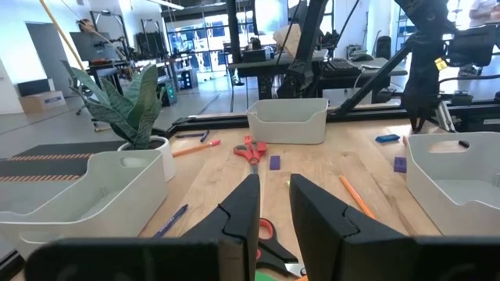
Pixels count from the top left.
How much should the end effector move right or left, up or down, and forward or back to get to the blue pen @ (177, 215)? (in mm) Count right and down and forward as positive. [-125, 182, 230]
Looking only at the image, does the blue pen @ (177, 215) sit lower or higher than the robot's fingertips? lower
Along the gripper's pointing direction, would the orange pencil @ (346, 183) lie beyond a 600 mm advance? nope
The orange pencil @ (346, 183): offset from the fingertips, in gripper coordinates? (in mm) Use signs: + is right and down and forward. [145, 152, 275]
